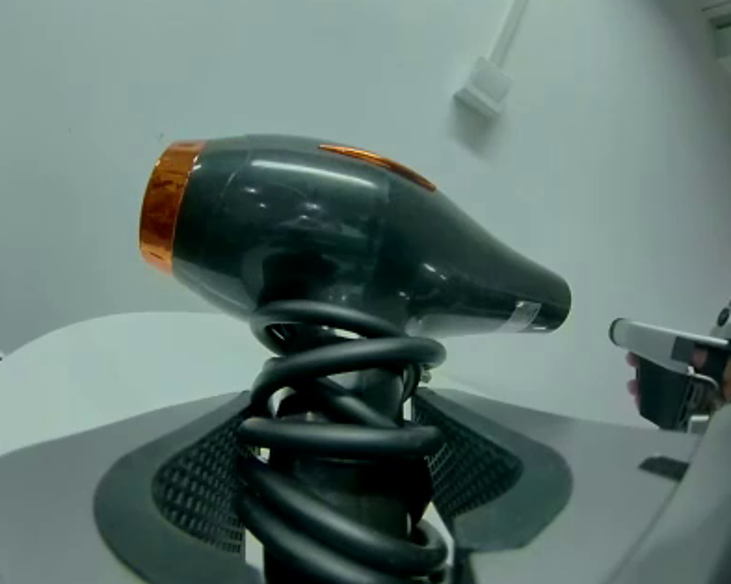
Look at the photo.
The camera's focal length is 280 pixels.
Operator: The spot at pixel x=443, y=462: more than 140 millimeters from the lens or not?
Robot: no
Operator: The spot at pixel x=291, y=331: more than 50 millimeters from the lens or not?
Robot: yes
Operator: The spot at pixel x=376, y=231: more than 40 millimeters from the lens or not?
Robot: yes
Operator: The spot at pixel x=415, y=313: more than 200 millimeters from the lens or not?
Robot: no
Operator: The spot at pixel x=190, y=53: more than 200 millimeters from the lens or not?
Robot: yes
